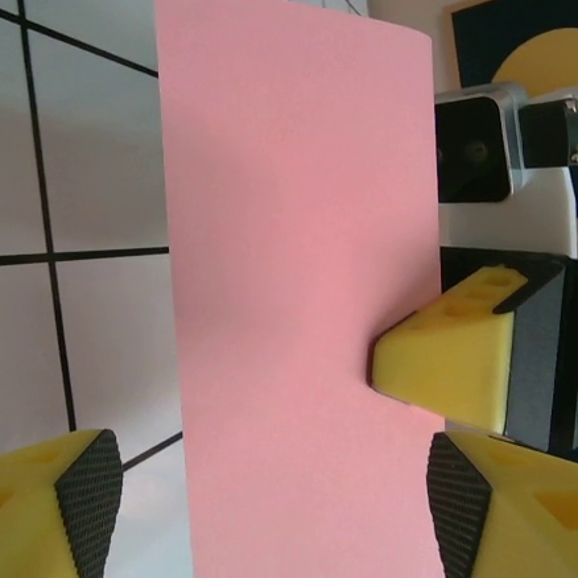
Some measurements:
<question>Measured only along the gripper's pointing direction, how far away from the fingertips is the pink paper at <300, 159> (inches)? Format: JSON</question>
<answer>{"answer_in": 2.4}</answer>
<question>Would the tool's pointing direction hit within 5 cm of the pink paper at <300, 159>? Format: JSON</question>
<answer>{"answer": true}</answer>
